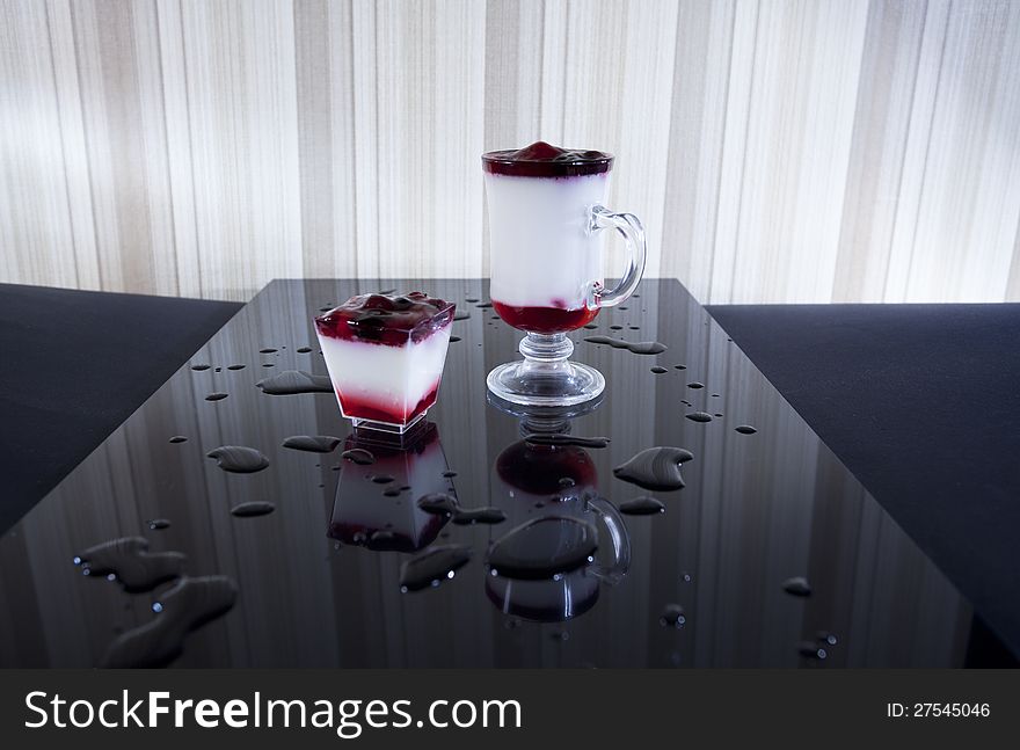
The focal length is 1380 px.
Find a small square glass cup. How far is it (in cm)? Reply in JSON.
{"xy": [386, 368], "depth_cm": 74.1}
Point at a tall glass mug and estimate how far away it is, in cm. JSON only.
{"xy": [552, 264], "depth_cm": 78.7}
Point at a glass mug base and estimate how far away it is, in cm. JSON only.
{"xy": [546, 375], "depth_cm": 83.1}
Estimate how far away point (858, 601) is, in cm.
60.8
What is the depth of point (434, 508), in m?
0.675
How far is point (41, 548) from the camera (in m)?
0.640
